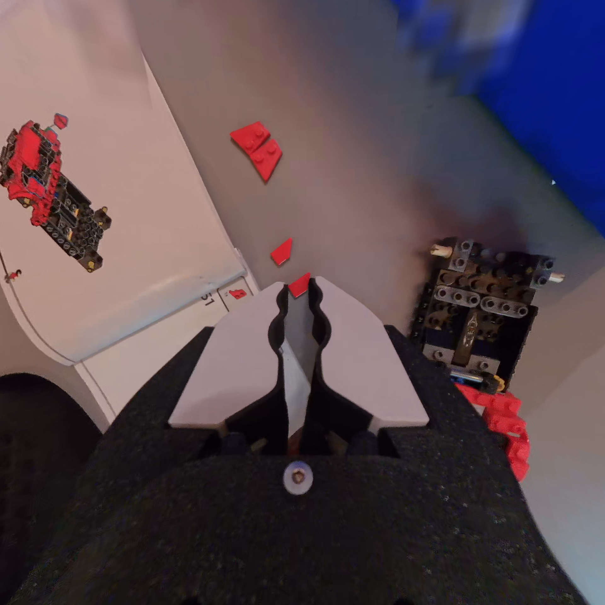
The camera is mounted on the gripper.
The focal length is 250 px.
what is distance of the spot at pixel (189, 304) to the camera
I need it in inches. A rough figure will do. About 6 inches.
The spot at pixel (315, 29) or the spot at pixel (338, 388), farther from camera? The spot at pixel (315, 29).
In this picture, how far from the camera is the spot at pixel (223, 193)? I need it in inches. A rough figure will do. About 6 inches.
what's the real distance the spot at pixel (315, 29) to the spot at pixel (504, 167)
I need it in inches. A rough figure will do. About 5 inches.
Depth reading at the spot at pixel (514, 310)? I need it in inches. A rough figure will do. About 5 inches.
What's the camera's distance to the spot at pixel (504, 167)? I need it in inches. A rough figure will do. About 5 inches.
